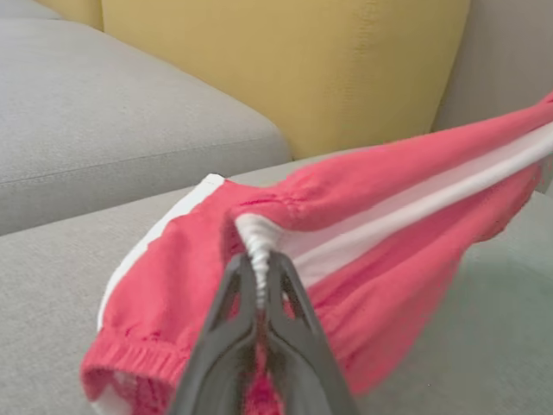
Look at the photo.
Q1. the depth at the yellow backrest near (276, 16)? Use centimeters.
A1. 78.3

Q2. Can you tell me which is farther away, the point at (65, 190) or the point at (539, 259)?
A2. point at (65, 190)

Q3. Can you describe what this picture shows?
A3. A dark gripper pinches a pinkish-red piece of clothing with white stripes, held over a grey sofa with a yellow cushion or backrest behind it.

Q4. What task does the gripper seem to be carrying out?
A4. Picking up or folding clothing

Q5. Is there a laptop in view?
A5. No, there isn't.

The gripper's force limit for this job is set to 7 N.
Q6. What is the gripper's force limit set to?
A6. 7 N

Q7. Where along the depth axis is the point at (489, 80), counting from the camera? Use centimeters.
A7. 83.4

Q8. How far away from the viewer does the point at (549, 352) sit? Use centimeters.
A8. 28.6

